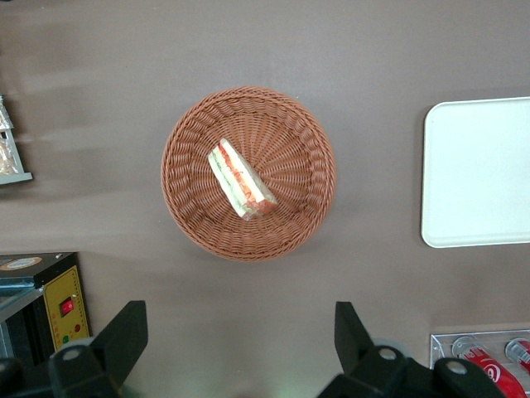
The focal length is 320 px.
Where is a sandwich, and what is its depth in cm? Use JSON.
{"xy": [239, 179], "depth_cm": 49.5}
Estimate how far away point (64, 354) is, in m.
0.10
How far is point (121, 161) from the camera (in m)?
0.59
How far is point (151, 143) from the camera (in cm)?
58.4
